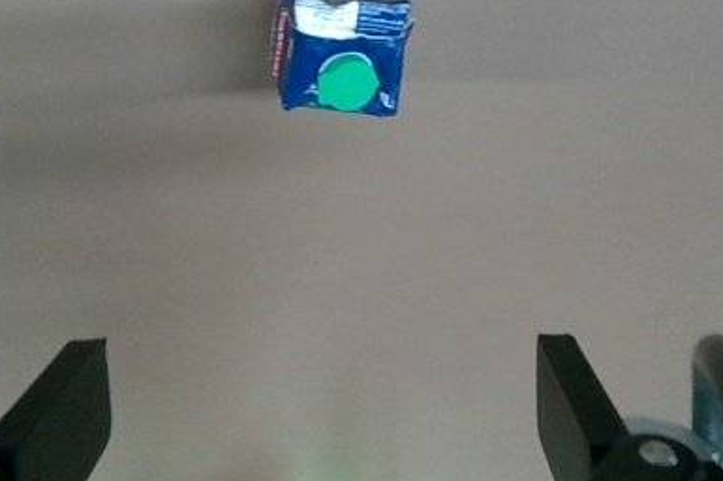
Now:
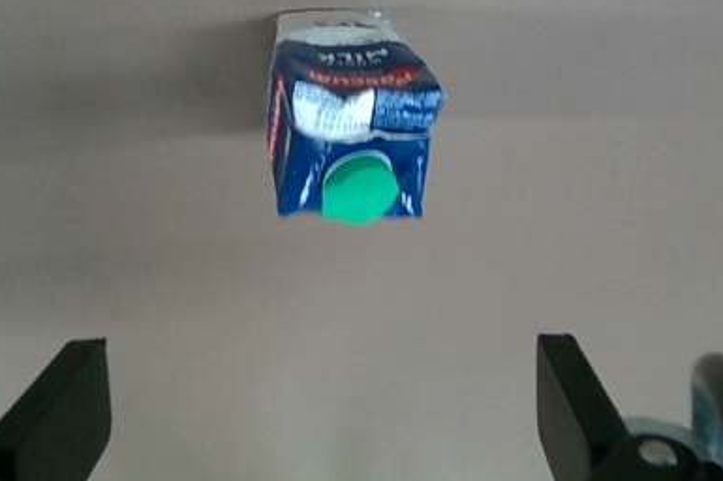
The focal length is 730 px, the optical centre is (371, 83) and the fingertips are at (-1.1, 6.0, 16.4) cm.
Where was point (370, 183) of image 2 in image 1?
[356, 75]
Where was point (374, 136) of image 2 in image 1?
[358, 36]
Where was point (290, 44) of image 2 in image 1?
out of view
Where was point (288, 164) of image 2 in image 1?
[290, 66]
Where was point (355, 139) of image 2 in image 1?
[344, 37]
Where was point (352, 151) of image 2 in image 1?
[341, 50]
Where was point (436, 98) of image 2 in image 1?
[406, 8]
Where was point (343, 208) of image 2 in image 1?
[335, 95]
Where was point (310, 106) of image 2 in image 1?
[309, 11]
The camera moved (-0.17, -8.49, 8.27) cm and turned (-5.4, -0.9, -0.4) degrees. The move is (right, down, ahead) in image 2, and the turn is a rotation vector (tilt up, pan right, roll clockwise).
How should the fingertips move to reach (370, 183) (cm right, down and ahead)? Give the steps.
Same point in image 1: (356, 75)
Lens distortion: small
With the camera's turn undone = (356, 75) rotated by (5.4, 0.9, 0.4) degrees = (368, 6)
Shift in y = 6 - 183 = -177 px
Pixels from centre = 6 - 83 = -77 px
Depth = (focal length × move down - pixels from centre × move ahead) / shift = (730 × (-8.49) - (-77) × 8.27) / (-177) = (-6197.7 - (-636.79)) / (-177) = -5560.91 / (-177) = 31.4 cm
Right of the camera = (x - centre x) × depth / focal length = (370 - 371) × 31.4 / 730 = 0.0 cm
Down from the camera = (y - centre y) × depth / focal length = (183 - 83) × 31.4 / 730 = 4.3 cm
From the fingertips = (right, down, depth) - fingertips = (0.0, 4.3, 31.4) - (-1.1, 6.0, 16.4) = (1.1, -1.7, 15.0) cm
Would closing now pinch that exact spot? no
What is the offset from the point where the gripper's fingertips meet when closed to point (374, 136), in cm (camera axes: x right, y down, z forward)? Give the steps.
Same point in image 1: (358, 36)
Lens distortion: small
With the camera's turn undone = (358, 36) rotated by (5.4, 0.9, 0.4) degrees = (370, -34)
Shift in y = -34 - 136 = -170 px
Pixels from centre = -34 - 83 = -117 px
Depth = (focal length × move down - pixels from centre × move ahead) / shift = (730 × (-8.49) - (-117) × 8.27) / (-170) = (-6197.7 - (-967.59)) / (-170) = -5230.11 / (-170) = 30.8 cm
Right of the camera = (x - centre x) × depth / focal length = (374 - 371) × 30.8 / 730 = 0.1 cm
Down from the camera = (y - centre y) × depth / focal length = (136 - 83) × 30.8 / 730 = 2.2 cm
From the fingertips = (right, down, depth) - fingertips = (0.1, 2.2, 30.8) - (-1.1, 6.0, 16.4) = (1.2, -3.8, 14.4) cm
Would closing now pinch that exact spot? no
